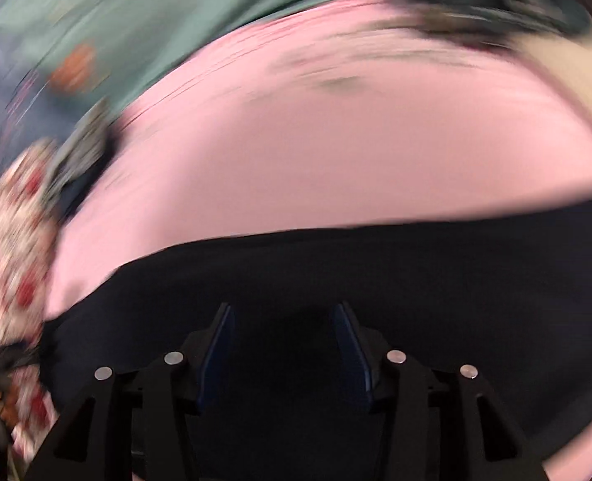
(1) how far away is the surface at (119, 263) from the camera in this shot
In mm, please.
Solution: 264mm
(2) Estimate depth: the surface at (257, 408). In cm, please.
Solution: 13.3cm
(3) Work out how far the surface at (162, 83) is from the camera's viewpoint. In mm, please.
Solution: 411mm
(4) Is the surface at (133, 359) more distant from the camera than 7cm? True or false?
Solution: true
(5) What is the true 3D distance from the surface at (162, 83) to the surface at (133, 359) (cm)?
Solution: 51.0cm
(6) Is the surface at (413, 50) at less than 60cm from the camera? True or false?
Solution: true
